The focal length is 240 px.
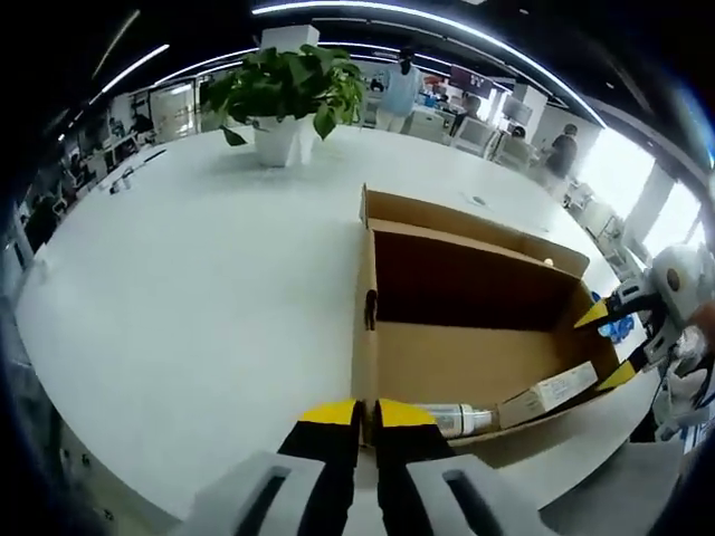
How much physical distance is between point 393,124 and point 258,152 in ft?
7.83

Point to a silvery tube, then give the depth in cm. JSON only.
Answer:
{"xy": [458, 420], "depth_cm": 15.6}

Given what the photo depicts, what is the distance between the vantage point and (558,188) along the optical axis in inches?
93.75

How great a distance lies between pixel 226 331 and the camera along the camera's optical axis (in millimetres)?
205

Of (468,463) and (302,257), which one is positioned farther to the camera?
(302,257)

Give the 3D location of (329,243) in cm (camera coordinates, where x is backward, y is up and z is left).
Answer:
(-30.7, 6.2, 5.2)

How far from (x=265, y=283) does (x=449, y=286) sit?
0.652 ft

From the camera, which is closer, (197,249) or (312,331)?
(312,331)

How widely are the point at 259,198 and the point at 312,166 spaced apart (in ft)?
0.57

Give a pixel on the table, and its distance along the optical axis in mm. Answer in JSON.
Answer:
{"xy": [167, 279], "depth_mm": 226}

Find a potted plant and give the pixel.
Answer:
(286, 89)

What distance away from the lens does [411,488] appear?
0.154ft

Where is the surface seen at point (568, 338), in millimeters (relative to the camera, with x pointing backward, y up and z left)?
(-236, -67, -279)

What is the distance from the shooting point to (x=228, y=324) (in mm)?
210

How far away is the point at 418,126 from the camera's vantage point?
7.475 feet

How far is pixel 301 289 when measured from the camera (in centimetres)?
25.3

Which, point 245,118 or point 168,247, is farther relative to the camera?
point 245,118

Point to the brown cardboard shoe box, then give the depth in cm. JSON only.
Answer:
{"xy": [368, 335], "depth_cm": 13.0}

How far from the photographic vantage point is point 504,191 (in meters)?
0.62

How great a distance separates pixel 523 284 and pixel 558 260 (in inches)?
5.36

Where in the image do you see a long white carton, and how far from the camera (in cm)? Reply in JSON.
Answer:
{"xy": [550, 392], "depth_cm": 14.2}

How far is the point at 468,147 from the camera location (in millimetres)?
2064
